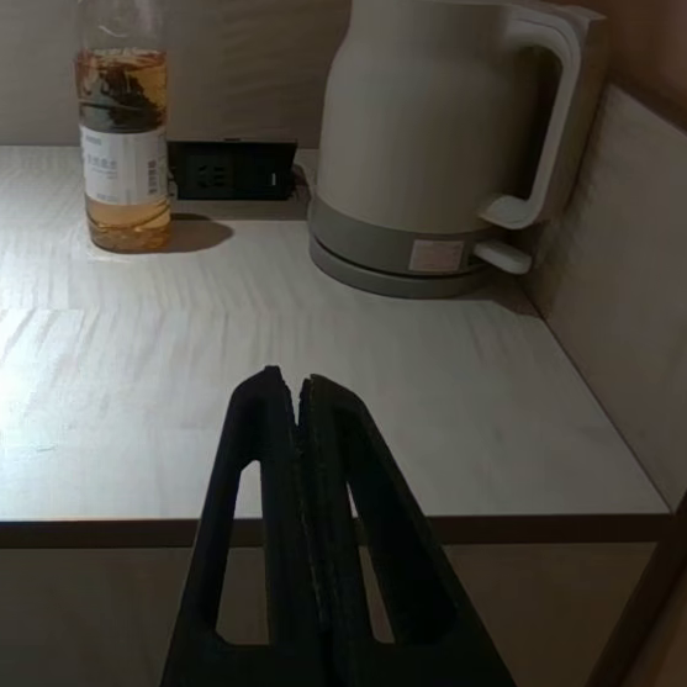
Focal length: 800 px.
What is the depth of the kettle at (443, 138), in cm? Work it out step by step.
Real span ≈ 16.7 cm
Edges: (323, 121), (579, 158)
Apparent span = √((579 - 323)² + (158 - 121)²) = 259 px
Distance = focal length · real span / apparent span = 800 · 16.7 / 259 = 51.6 cm
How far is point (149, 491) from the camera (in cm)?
39.9
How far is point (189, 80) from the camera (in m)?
0.745
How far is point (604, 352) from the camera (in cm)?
45.9
